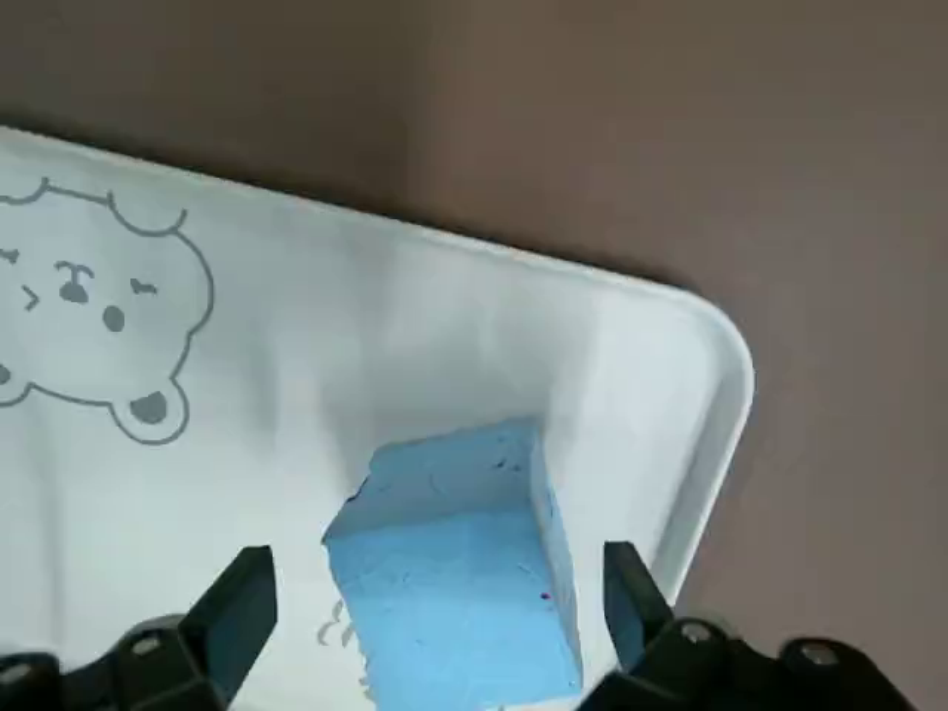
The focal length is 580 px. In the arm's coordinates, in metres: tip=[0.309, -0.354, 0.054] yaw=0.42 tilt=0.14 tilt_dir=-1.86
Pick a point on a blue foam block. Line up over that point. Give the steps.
Blue foam block: pixel (452, 571)
Going straight down, the gripper lands at: (444, 558)
Gap right in the picture ≈ 0.003 m
Gap up in the picture ≈ 0.005 m, after correcting for the viewing angle (in raw pixels, the point is below the landing spot)
Picture right, in the arm's axes = (cos(yaw), sin(yaw)) = (cos(0.42), sin(0.42)) = (0.913, 0.408)
Picture up, in the arm's axes = (-sin(yaw), cos(yaw)) = (-0.408, 0.913)
Move = gap right × picture right + gap up × picture up = 0.003 × (0.913, 0.408) + 0.005 × (-0.408, 0.913) = (0.001, 0.006) m
New position = tip + move = (0.309, -0.354) + (0.001, 0.006) = (0.310, -0.348) m
Length of the move = √(0.001² + 0.006²) = 0.006 m
Already lined up (within 0.02 m)? 0.006 < 0.02, so yes
